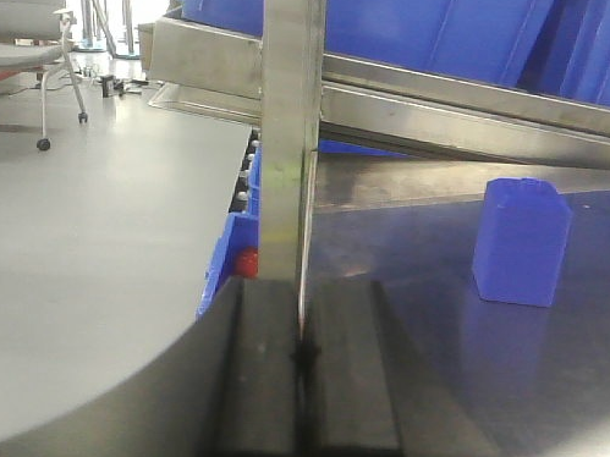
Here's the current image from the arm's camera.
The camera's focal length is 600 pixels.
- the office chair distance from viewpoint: 2.915 m
